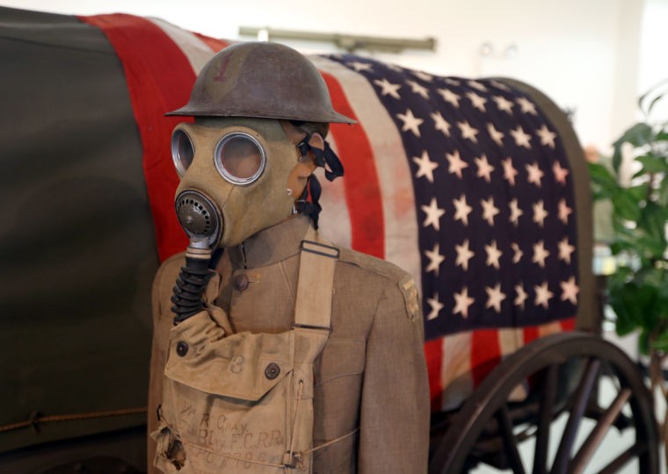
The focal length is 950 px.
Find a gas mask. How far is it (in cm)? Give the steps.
Pixel: (231, 190)
Endpoints: (175, 321), (268, 119)
Size in pixels = sqrt((268 - 175)^2 + (321 - 119)^2) = 222 px
Physical size ≈ 34.0 cm
Depth = focal length * physical size / size in pixels = 950 * 34.0 / 222 = 145.5 cm
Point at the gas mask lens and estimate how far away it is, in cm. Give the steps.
Pixel: (240, 158)
Endpoints: (225, 136), (254, 180)
Size in pixels = sqrt((254 - 225)^2 + (180 - 136)^2) = 53 px
Physical size ≈ 8.0 cm
Depth = focal length * physical size / size in pixels = 950 * 8.0 / 53 = 143.4 cm
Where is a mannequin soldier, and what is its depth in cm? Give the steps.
Pixel: (275, 296)
Endpoints: (233, 46), (307, 471)
Size in pixels = sqrt((307 - 233)^2 + (471 - 46)^2) = 431 px
Physical size ≈ 68.1 cm
Depth = focal length * physical size / size in pixels = 950 * 68.1 / 431 = 150.1 cm
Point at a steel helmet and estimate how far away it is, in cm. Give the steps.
Pixel: (262, 86)
Endpoints: (195, 81), (353, 121)
Size in pixels = sqrt((353 - 195)^2 + (121 - 81)^2) = 163 px
Physical size ≈ 25.1 cm
Depth = focal length * physical size / size in pixels = 950 * 25.1 / 163 = 146.3 cm
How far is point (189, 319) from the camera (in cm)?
147.2
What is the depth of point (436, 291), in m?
2.184
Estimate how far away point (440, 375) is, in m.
2.198
